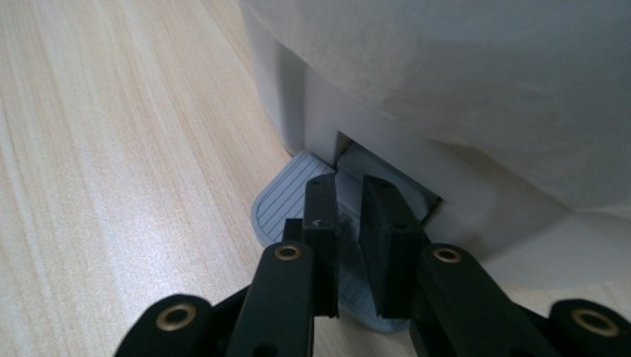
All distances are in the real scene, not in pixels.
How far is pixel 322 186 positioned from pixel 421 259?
0.033 metres

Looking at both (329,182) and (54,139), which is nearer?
(329,182)

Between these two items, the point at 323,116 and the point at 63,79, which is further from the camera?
the point at 63,79

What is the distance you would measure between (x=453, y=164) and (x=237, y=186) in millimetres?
87

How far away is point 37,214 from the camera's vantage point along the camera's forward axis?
4.73 inches

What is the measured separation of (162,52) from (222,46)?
0.030 meters

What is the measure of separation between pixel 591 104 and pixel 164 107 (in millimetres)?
153

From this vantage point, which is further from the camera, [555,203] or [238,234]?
[238,234]

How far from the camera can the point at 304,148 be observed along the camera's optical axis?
0.114 m

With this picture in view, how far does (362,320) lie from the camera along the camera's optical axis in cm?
9.2

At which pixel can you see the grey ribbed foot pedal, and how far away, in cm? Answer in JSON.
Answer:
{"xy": [286, 208], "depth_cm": 9.7}

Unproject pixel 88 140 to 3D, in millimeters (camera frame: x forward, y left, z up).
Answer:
(137, 96, 16)

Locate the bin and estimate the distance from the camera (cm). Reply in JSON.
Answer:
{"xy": [417, 89], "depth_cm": 4.1}

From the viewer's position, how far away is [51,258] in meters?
0.113

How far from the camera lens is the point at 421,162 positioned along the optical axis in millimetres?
77

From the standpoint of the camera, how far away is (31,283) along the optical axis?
0.357 ft

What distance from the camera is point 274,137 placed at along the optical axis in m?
0.143

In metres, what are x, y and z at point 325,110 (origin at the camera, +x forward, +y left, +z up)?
(0.086, -0.003, 0.018)

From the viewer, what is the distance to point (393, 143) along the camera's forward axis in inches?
3.08
